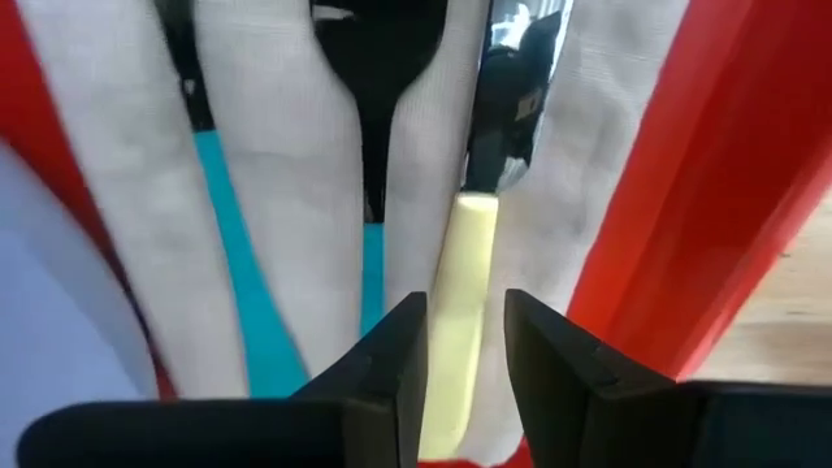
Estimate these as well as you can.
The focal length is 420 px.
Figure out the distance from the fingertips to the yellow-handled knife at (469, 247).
about 1.7 cm

